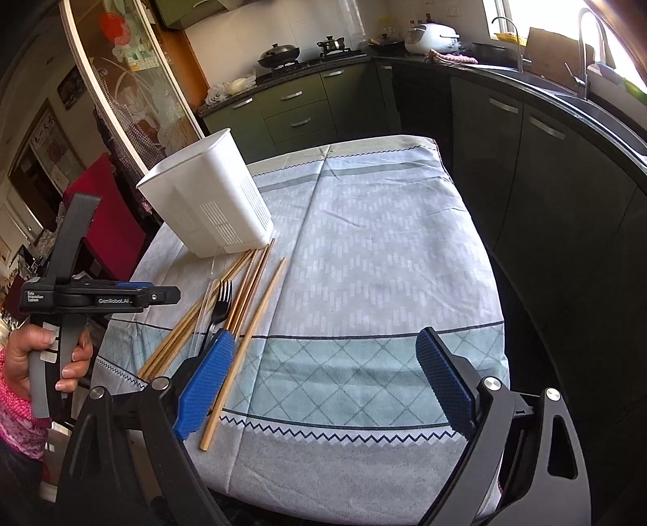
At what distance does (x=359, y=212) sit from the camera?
325 millimetres

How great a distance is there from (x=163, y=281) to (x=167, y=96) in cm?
138.8

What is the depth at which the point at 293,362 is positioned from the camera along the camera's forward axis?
221 millimetres

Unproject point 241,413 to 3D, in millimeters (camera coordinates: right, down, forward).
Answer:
(-77, 140, 200)

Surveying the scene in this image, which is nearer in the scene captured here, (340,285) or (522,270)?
(340,285)

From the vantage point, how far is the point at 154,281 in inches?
14.73

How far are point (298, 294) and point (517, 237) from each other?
853mm

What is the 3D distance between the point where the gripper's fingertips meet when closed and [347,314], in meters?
0.113

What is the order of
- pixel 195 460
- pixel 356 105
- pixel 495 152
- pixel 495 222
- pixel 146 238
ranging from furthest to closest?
pixel 356 105
pixel 146 238
pixel 495 222
pixel 495 152
pixel 195 460

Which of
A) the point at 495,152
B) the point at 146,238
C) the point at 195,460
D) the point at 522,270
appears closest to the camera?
the point at 195,460

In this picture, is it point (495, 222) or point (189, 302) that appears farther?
point (495, 222)

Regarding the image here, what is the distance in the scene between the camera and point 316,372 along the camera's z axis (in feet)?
0.687

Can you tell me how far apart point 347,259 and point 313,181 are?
0.192m

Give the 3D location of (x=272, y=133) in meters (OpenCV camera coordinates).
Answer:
(-0.355, -0.969, 1.596)

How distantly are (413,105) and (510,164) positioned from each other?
74.9 centimetres

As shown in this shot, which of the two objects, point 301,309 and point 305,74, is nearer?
point 301,309

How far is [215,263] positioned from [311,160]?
0.890ft

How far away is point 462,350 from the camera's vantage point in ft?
0.598

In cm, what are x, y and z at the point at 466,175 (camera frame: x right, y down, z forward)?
(64.0, -40.6, 91.3)

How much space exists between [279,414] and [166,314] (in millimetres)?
234

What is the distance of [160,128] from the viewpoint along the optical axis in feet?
3.086

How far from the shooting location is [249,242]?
32.5 cm

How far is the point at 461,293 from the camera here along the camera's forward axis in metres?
0.215

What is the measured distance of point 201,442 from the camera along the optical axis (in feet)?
0.590

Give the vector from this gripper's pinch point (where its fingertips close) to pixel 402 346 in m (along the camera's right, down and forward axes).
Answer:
(0.070, 0.033, 0.074)

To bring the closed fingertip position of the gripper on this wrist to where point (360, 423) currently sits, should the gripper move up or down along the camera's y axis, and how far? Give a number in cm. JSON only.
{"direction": "down", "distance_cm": 9.0}

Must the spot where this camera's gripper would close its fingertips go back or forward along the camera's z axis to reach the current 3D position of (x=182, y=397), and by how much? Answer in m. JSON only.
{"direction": "back", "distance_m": 0.062}
